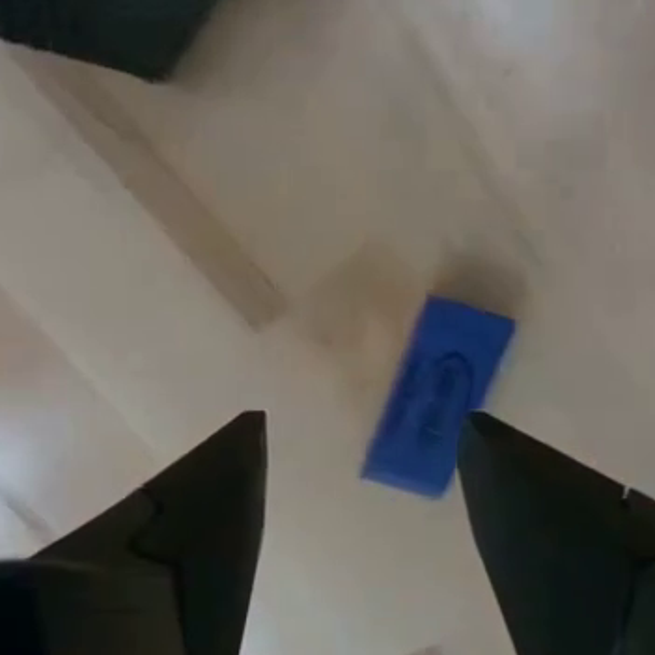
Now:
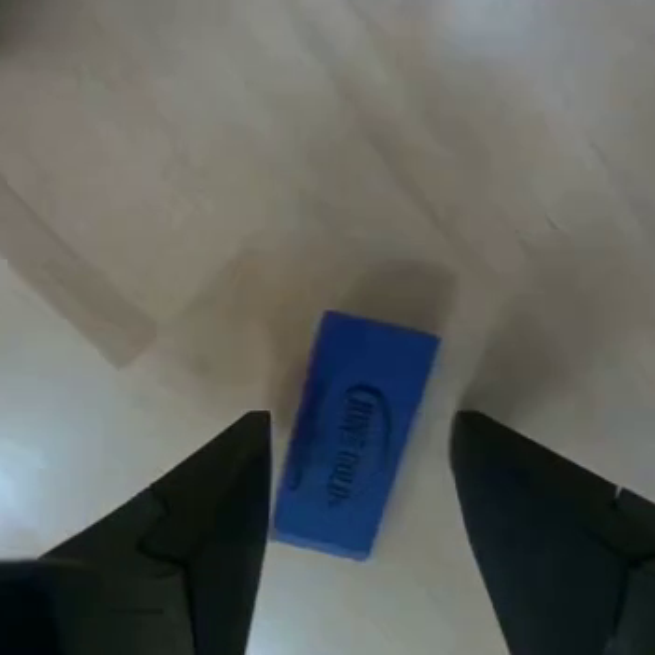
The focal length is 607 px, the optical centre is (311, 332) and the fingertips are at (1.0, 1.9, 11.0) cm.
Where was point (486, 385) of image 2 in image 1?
[548, 359]
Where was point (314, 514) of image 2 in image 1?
[411, 451]
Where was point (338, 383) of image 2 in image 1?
[434, 351]
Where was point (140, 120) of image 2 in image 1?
[299, 141]
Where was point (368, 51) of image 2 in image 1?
[475, 95]
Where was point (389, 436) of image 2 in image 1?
[471, 394]
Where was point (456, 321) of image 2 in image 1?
[529, 307]
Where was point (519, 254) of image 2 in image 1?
[581, 258]
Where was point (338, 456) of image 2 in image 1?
[429, 408]
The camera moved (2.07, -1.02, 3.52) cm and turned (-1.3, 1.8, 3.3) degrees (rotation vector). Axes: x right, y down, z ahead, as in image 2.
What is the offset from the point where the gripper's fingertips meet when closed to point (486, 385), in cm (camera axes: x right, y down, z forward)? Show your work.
In image 1: (548, 359)
Lens distortion: small
Corrected for the turn = (548, 359) rotated by (1.3, -1.8, -3.3) degrees = (527, 332)
Disparity in y = 332 - 385 = -53 px
Pixels from centre = 332 - 332 = 0 px
Depth = (focal length * move down - pixels from centre * move ahead) / disparity = (607 * (-1.02) - 0 * 3.52) / (-53) = (-619.14 - 0) / (-53) = -619.14 / (-53) = 11.7 cm
Right of the camera = (x - centre x) * depth / focal length = (486 - 311) * 11.7 / 607 = 3.4 cm
Down from the camera = (y - centre y) * depth / focal length = (385 - 332) * 11.7 / 607 = 1.0 cm
From the fingertips = (right, down, depth) - fingertips = (3.4, 1.0, 11.7) - (1.0, 1.9, 11.0) = (2.4, -0.9, 0.7) cm
If I closed now, would that point be between the fingertips? maybe
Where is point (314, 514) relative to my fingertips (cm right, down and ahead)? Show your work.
In image 1: (411, 451)
Lens distortion: small
Corrected for the turn = (411, 451) rotated by (1.3, -1.8, -3.3) degrees = (397, 431)
Disparity in x = 397 - 314 = 83 px
Pixels from centre = 397 - 311 = 86 px
Depth = (focal length * move right - pixels from centre * move ahead) / disparity = (607 * 2.07 - 86 * 3.52) / 83 = (1256.49 - 302.72) / 83 = 953.77 / 83 = 11.5 cm
Right of the camera = (x - centre x) * depth / focal length = (314 - 311) * 11.5 / 607 = 0.1 cm
Down from the camera = (y - centre y) * depth / focal length = (514 - 332) * 11.5 / 607 = 3.4 cm
From the fingertips = (right, down, depth) - fingertips = (0.1, 3.4, 11.5) - (1.0, 1.9, 11.0) = (-0.9, 1.5, 0.5) cm
If I closed now, would that point be between the fingertips? maybe
